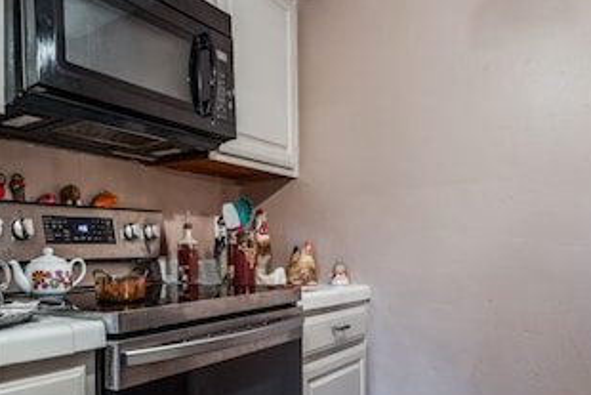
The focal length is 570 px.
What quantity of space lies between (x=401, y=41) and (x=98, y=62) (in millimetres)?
1204

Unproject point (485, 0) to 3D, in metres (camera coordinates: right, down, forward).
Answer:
(0.62, -0.64, 2.06)

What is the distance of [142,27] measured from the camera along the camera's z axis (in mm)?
1538

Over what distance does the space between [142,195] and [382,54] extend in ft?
3.38

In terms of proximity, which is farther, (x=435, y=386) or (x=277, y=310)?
(x=435, y=386)

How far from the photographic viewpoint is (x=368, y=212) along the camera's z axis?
220 cm

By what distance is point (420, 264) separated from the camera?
6.87ft

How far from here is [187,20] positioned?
5.53 ft

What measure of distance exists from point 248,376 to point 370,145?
1.10 meters

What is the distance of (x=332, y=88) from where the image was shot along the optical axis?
232cm

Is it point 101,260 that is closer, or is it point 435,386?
point 101,260

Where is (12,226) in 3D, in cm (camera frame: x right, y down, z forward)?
(-75, 8, 144)

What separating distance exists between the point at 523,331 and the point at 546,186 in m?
0.47

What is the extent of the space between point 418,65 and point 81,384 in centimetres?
163

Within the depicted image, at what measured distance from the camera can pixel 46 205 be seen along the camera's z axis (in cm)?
156

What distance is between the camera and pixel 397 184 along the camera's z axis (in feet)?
7.09

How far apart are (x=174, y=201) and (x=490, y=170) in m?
1.11

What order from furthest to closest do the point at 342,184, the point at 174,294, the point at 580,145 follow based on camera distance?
the point at 342,184 → the point at 580,145 → the point at 174,294

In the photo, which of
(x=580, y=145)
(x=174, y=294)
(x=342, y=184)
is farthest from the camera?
(x=342, y=184)

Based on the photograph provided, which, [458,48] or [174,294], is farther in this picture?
[458,48]

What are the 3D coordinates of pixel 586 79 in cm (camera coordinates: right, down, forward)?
(87, -35, 189)

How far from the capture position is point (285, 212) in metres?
2.38

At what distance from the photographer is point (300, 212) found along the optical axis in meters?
2.35
